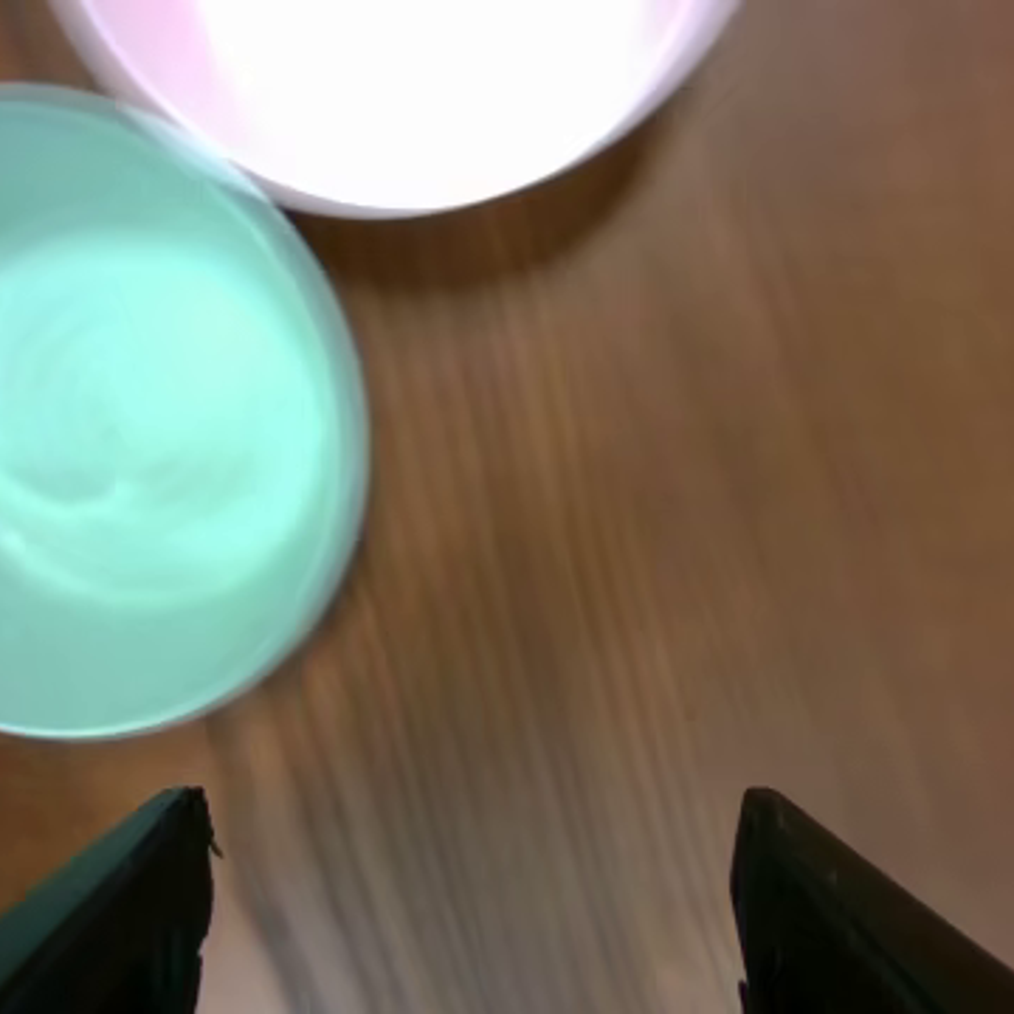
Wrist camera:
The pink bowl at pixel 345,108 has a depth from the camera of 20.4 cm.
